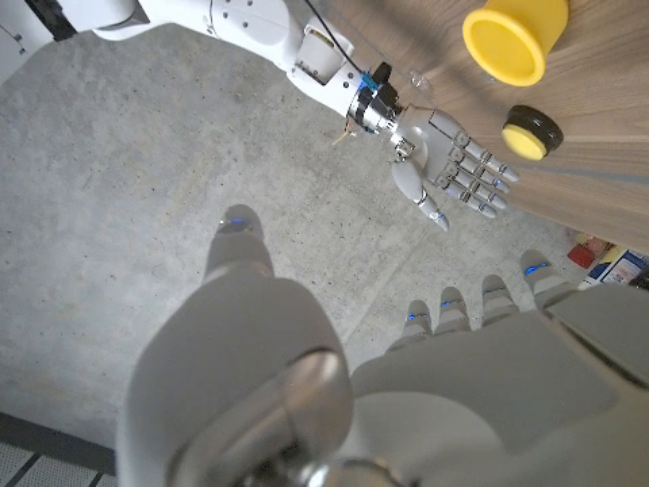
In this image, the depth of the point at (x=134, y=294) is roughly 108.9 centimetres.
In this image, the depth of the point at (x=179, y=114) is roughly 93.4 centimetres.
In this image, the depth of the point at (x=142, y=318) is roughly 111.7 centimetres.
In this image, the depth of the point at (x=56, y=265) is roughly 106.1 centimetres.
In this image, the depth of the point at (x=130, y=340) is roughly 114.1 centimetres.
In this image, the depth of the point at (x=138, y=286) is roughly 108.0 centimetres.
